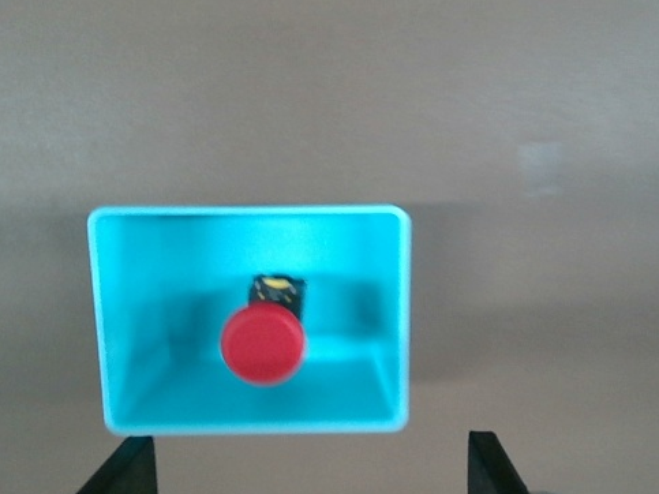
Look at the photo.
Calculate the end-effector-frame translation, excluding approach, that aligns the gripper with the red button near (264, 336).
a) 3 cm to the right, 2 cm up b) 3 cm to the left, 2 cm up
b
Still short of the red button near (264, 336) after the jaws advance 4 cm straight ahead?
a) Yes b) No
a
